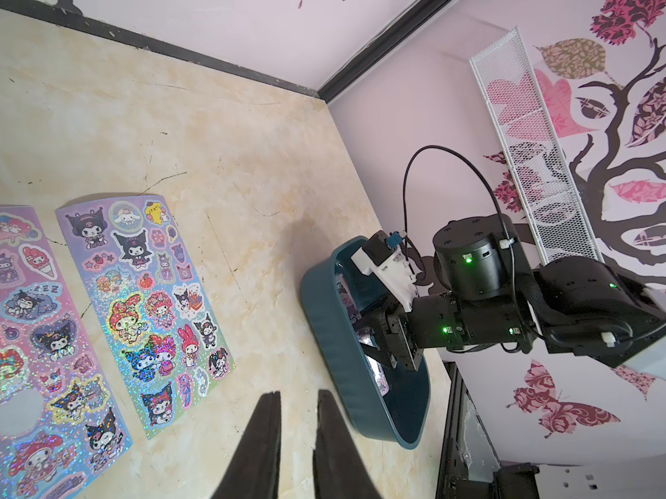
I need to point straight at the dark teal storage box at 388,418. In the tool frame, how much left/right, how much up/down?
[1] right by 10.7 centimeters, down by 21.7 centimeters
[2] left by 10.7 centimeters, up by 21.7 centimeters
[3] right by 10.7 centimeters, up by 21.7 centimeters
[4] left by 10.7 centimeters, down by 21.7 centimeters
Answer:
1
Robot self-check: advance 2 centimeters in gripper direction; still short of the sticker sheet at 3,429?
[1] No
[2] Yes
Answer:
2
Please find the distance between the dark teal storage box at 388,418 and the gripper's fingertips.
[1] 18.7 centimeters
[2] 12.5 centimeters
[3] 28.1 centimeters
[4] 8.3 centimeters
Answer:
3
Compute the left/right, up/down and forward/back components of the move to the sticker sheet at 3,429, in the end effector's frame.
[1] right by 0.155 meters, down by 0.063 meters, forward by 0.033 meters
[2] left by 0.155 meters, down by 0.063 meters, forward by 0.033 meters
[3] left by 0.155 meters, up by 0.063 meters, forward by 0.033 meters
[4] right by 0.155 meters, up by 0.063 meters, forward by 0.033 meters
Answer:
2
